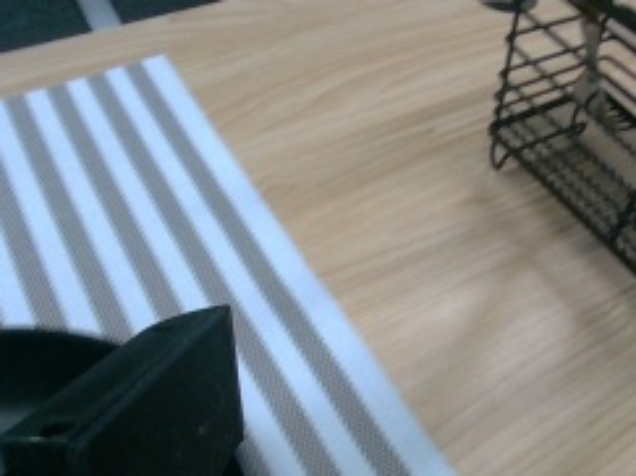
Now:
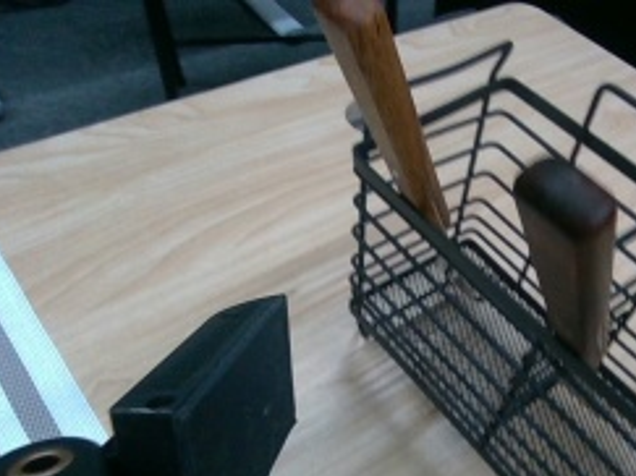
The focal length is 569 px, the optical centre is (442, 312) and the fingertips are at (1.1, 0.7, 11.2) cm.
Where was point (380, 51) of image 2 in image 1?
out of view
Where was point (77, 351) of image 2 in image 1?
[250, 162]
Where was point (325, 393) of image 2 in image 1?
[460, 209]
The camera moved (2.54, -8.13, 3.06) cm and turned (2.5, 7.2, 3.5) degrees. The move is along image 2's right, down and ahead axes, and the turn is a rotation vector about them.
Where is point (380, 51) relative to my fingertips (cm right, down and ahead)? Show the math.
In image 1: out of view, so can't triangulate
Depth by eye: about 12.1 cm
Right of the camera = (x - centre x) * depth / focal length = (380 - 442) * 12.1 / 569 = -1.3 cm
Down from the camera = (y - centre y) * depth / focal length = (51 - 312) * 12.1 / 569 = -5.6 cm
From the fingertips = (right, down, depth) - fingertips = (-1.3, -5.6, 12.1) - (1.1, 0.7, 11.2) = (-2.4, -6.3, 0.9) cm
If I closed now, would that point be between the fingertips? no
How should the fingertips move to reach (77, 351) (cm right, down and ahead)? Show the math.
In image 1: (250, 162)
Lens distortion: small
Without the rotation = (250, 162) rotated by (-2.5, -7.2, -3.5) degrees = (160, 196)
Disparity in y = 196 - 351 = -155 px
Pixels from centre = 196 - 312 = -116 px
Depth = (focal length * move down - pixels from centre * move ahead) / disparity = (569 * (-8.13) - (-116) * 3.06) / (-155) = (-4625.97 - (-354.96)) / (-155) = -4271.01 / (-155) = 27.6 cm
Right of the camera: about -17.9 cm
Down from the camera: about 1.9 cm
From the fingertips = (right, down, depth) - fingertips = (-17.9, 1.9, 27.6) - (1.1, 0.7, 11.2) = (-19.0, 1.2, 16.4) cm
If I closed now, would that point be between the fingertips? no
